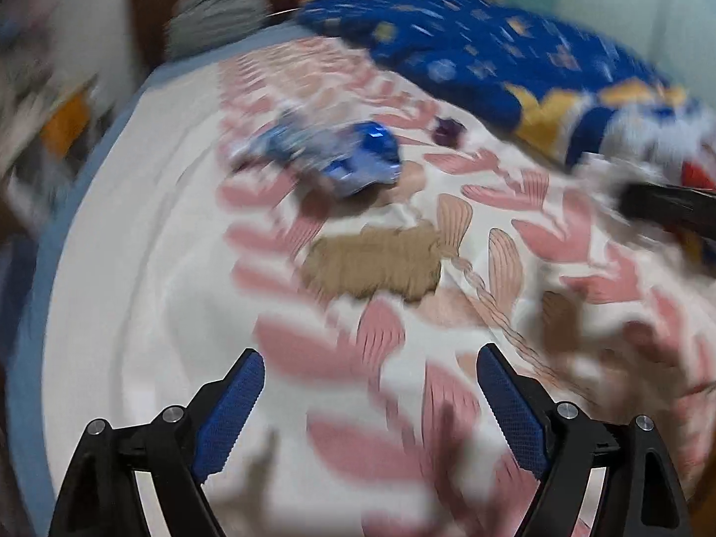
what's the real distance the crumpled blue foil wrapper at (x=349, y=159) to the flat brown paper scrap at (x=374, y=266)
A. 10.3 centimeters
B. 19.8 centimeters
A. 10.3 centimeters
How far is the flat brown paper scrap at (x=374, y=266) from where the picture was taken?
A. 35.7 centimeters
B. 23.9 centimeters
B. 23.9 centimeters
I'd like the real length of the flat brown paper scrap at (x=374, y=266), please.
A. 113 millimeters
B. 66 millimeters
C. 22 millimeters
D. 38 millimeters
A. 113 millimeters
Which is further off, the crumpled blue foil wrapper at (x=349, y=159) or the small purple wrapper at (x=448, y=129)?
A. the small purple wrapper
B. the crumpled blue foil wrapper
A. the small purple wrapper
